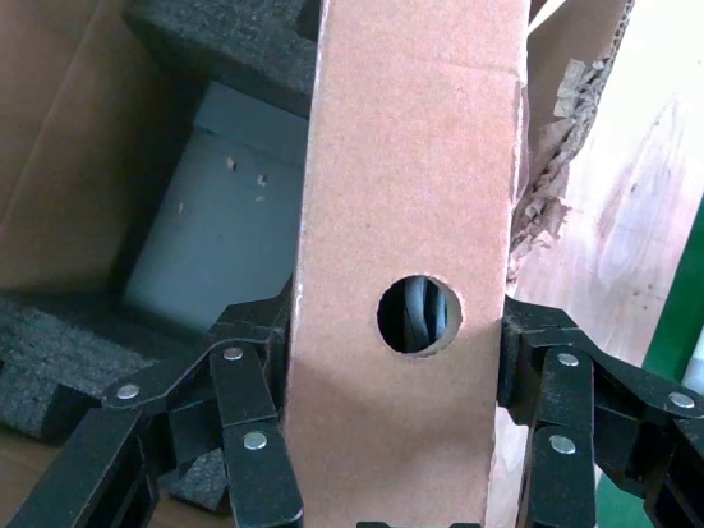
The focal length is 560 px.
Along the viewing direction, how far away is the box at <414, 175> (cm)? ~13.2 centimetres
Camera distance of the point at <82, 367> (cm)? ~37.8 centimetres
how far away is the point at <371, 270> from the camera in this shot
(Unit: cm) ~13.1 centimetres
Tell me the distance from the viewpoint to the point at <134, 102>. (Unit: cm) ~46.4 centimetres
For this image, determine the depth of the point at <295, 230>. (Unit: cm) ~49.2 centimetres
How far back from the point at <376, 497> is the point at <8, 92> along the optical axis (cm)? ~20.1 centimetres
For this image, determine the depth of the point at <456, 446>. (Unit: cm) ~13.3 centimetres
